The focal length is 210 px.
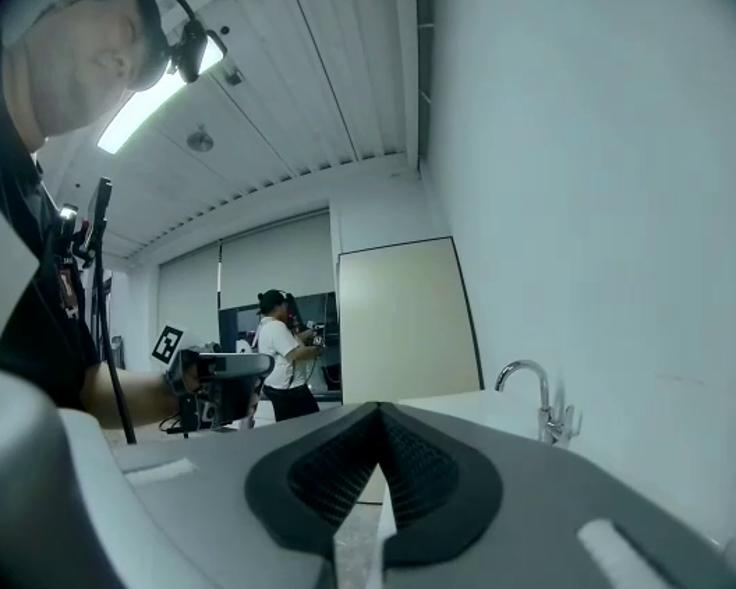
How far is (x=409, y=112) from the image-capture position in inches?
51.19

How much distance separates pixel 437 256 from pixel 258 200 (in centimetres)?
225.7

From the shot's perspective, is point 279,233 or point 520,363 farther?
point 279,233

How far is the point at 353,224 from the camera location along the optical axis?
6.855 feet

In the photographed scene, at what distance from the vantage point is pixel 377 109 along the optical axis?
4.768 ft

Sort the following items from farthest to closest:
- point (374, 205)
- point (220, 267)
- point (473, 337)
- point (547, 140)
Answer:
point (220, 267) > point (374, 205) > point (473, 337) > point (547, 140)

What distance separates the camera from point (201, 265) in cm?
276.5

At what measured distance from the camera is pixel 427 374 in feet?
4.04

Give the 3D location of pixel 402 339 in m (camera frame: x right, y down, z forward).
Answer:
(0.222, 0.298, 1.340)

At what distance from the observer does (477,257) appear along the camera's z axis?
105.5 cm

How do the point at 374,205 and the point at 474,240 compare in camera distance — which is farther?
the point at 374,205

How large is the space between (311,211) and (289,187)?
0.39 metres

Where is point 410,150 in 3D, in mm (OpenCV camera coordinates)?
(378, -1356, 1718)

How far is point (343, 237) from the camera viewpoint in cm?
208.9

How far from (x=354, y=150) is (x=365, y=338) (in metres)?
1.85

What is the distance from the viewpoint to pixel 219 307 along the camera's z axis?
2606 millimetres

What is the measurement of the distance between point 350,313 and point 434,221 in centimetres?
117.1

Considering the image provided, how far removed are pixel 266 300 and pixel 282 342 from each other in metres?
0.43

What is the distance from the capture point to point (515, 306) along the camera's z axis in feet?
2.29

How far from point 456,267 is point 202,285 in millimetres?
3349

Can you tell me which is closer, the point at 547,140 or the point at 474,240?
the point at 547,140

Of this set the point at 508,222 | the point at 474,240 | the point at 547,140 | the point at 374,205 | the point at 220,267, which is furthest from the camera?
the point at 220,267

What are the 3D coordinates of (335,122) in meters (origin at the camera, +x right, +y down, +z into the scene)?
(-0.310, -1.513, 1.550)
